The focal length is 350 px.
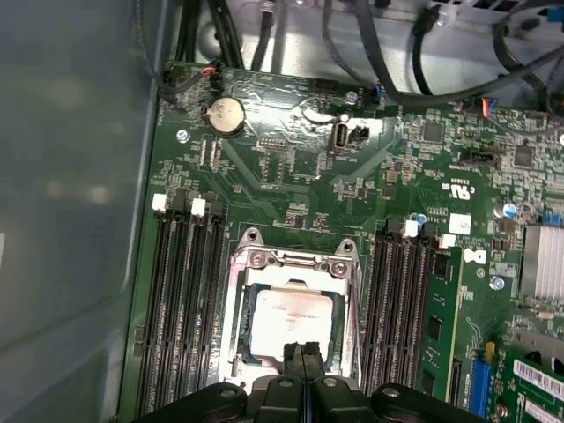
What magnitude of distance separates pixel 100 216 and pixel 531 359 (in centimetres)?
21.5

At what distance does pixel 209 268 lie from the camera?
0.647 ft

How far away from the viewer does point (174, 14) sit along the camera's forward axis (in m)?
0.210

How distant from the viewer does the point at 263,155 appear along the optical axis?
0.666ft

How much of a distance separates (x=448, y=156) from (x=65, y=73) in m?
0.197

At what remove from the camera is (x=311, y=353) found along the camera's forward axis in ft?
0.480

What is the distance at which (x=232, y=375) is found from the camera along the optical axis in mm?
195

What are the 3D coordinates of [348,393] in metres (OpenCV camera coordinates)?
(0.021, 0.054, 0.105)

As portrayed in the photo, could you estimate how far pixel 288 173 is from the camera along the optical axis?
0.204 m

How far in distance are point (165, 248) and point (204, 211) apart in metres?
0.033

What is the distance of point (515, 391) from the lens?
0.176m

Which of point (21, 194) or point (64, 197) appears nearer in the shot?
point (21, 194)

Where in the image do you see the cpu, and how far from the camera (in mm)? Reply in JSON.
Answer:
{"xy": [292, 321], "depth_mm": 192}

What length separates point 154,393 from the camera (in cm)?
19.4

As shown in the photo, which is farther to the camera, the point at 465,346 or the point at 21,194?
the point at 465,346

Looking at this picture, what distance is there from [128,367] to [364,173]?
0.571 feet

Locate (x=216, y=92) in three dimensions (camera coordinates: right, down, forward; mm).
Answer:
(-37, -71, 202)

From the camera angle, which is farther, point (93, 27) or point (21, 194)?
point (93, 27)
